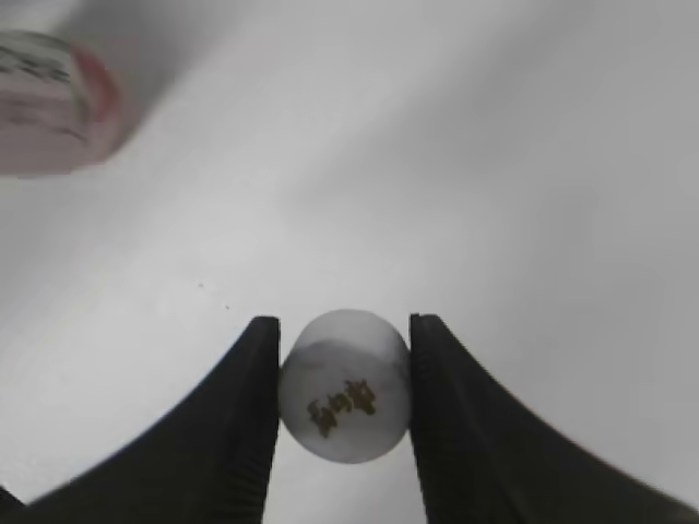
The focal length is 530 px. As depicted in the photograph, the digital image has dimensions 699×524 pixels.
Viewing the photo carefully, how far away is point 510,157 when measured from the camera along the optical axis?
26.0 cm

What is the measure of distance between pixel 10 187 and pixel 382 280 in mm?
191

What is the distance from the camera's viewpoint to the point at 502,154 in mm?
259

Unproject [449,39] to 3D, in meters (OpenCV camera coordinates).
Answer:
(0.046, -0.095, 0.254)

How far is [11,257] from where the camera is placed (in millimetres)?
274

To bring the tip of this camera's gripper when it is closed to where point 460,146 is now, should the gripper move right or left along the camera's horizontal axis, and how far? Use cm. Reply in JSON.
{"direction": "right", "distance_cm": 5.3}

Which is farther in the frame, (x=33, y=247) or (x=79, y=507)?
(x=33, y=247)

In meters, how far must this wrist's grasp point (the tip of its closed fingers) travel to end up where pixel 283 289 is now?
0.156

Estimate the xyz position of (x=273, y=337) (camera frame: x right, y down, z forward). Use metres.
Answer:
(-0.016, 0.019, 0.107)

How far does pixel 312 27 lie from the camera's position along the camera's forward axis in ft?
0.835

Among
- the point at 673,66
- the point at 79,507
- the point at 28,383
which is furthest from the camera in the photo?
the point at 28,383

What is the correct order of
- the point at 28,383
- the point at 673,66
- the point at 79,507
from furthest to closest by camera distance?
the point at 28,383
the point at 673,66
the point at 79,507

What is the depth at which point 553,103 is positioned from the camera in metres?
0.256

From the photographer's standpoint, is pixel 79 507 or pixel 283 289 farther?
pixel 283 289

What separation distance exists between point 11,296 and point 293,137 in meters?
0.167

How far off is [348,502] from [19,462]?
182mm

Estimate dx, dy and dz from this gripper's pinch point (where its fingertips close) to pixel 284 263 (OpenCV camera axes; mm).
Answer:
(-33, -15, 150)

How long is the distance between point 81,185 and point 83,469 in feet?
0.513

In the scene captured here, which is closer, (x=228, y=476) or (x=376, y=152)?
(x=228, y=476)

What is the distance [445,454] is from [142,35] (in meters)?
0.245

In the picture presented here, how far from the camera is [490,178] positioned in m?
0.261

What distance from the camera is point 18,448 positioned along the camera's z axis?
0.294 metres

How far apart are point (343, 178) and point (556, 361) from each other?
0.468 feet

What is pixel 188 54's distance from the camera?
0.257 m

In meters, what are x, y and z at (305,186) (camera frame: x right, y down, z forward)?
(-0.023, -0.028, 0.264)

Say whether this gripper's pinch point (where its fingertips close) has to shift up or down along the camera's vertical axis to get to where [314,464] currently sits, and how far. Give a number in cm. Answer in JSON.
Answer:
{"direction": "down", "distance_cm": 9.4}

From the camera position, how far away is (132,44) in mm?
257
